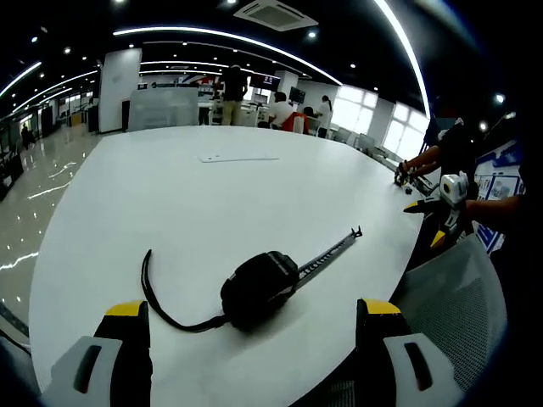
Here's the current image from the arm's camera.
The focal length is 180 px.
1. Find the depth of pixel x=393, y=248. (in cm)
34.9
2. distance from camera to pixel x=142, y=240? (in cm)
24.8
3. Is pixel x=296, y=304 more than 40 cm from where the picture was taken?
Nope
4. Which would the camera see as farther away: pixel x=142, y=287 or pixel x=339, y=119?
pixel x=339, y=119
